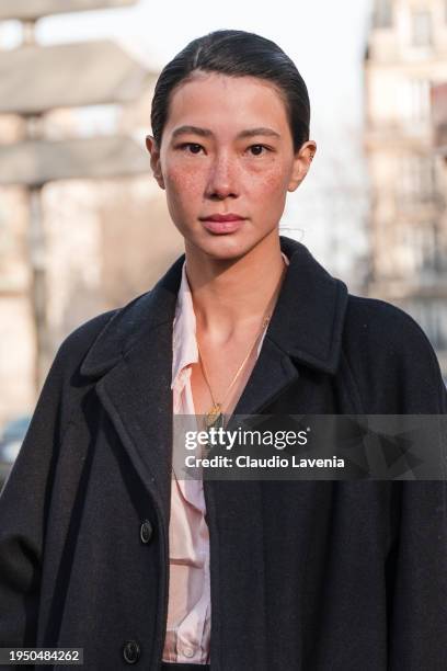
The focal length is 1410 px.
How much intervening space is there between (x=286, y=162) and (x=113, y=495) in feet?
2.11

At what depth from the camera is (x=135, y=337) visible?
2566 millimetres

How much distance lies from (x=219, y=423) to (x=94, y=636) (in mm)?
416

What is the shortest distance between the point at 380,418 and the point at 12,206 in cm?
2621

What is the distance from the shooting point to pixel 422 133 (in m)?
52.6

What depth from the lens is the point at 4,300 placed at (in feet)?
143

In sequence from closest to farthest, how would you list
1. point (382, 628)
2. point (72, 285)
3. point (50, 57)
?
point (382, 628)
point (50, 57)
point (72, 285)

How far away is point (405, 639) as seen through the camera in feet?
7.39

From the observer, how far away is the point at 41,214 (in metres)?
8.11

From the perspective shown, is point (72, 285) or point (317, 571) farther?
point (72, 285)

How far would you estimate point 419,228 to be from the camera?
53.0m

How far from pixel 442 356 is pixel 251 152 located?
1897 inches

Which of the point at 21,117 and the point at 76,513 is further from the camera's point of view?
the point at 21,117

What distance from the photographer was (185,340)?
252 cm

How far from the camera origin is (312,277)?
2494mm

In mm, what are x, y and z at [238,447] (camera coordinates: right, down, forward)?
(25, 188, 2369)

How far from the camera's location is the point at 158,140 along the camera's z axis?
2539 millimetres

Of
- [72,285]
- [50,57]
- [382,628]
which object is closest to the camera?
[382,628]

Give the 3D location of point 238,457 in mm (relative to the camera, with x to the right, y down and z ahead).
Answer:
(25, 204, 2359)

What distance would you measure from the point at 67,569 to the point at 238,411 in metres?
0.43

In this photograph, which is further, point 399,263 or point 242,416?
point 399,263

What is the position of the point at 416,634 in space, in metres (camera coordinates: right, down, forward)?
(0.31, 0.48, 2.25)

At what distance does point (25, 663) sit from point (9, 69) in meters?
5.73
